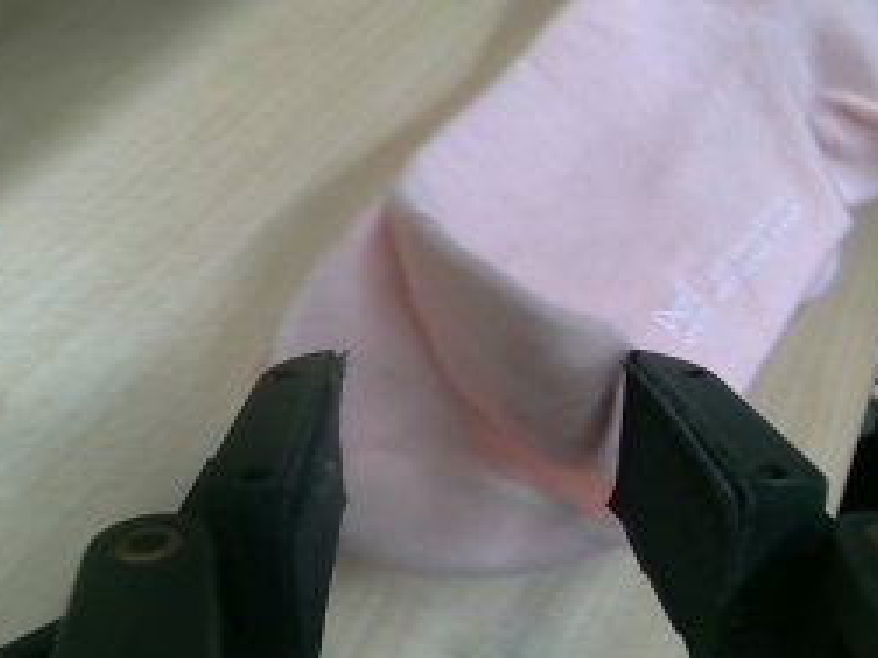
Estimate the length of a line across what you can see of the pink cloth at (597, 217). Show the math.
Actual size ≈ 7.8 cm
Edge pixels: (467, 111), (765, 355)
Apparent size = sqrt((765 - 467)^2 + (355 - 111)^2) = 385 px
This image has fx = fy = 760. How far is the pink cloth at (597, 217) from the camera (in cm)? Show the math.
Distance = focal length * actual size / apparent size = 760 * 7.8 / 385 = 15.4 cm
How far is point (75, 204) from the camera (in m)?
0.115
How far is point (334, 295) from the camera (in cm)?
11.6
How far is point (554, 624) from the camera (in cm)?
13.6
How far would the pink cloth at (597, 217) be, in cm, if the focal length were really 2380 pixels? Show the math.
Distance = focal length * actual size / apparent size = 2380 * 7.8 / 385 = 48.2 cm
